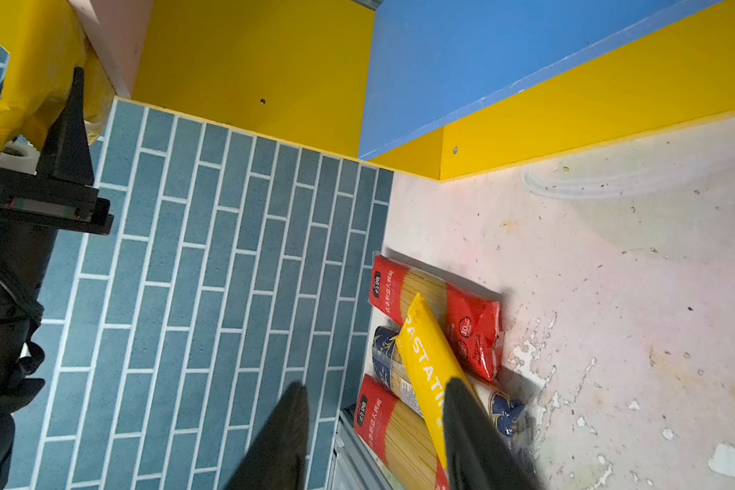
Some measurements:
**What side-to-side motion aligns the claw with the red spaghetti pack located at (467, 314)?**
Right by 0.114 metres

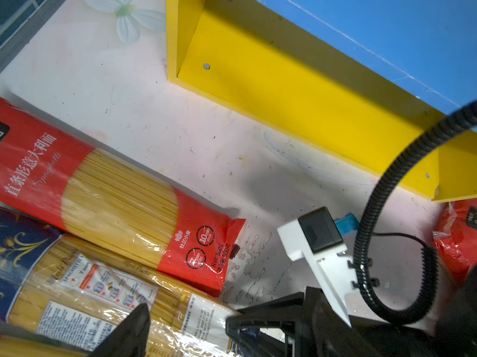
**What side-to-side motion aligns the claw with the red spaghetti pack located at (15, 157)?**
Left by 0.198 metres

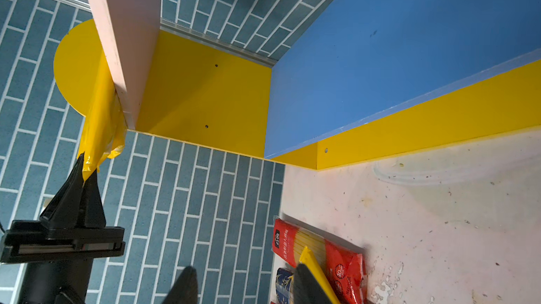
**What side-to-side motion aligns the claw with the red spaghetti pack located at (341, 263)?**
Right by 0.172 metres

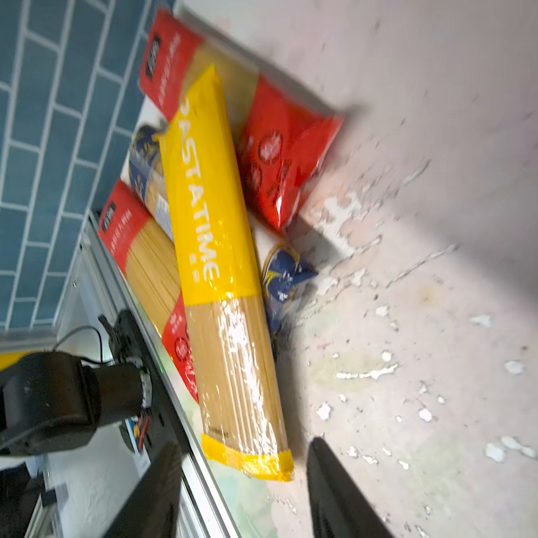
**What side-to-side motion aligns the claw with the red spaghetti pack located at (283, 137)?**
Right by 0.034 metres

